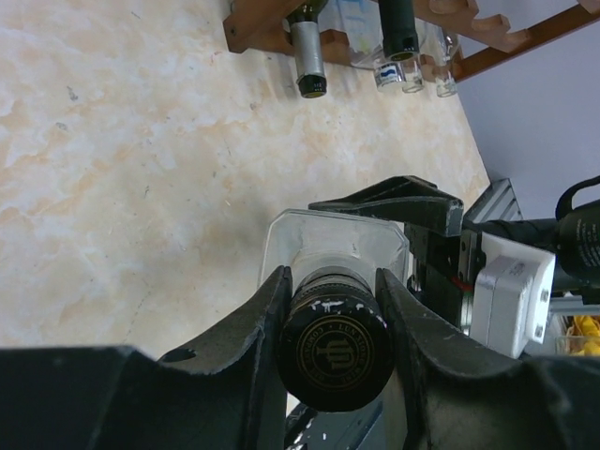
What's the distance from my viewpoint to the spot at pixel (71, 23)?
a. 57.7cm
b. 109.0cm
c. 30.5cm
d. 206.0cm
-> c. 30.5cm
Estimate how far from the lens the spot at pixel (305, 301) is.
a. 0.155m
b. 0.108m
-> b. 0.108m
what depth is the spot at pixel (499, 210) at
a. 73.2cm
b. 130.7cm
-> a. 73.2cm
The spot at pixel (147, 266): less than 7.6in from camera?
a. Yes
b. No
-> b. No
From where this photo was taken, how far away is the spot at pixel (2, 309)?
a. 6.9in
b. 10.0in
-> b. 10.0in
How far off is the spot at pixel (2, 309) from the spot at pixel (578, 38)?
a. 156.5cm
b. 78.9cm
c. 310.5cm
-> b. 78.9cm
